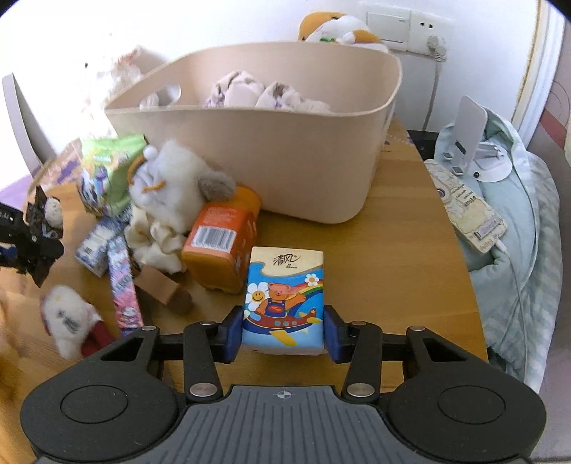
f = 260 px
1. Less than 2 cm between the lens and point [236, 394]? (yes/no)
no
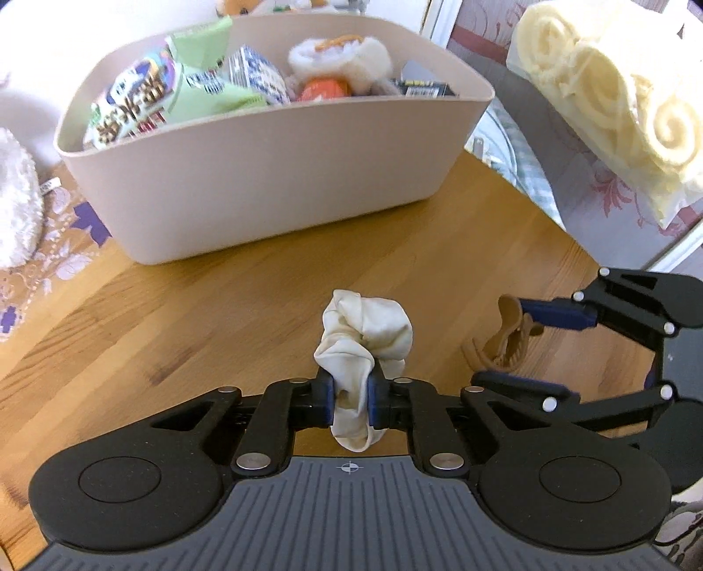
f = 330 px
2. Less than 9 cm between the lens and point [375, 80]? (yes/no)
no
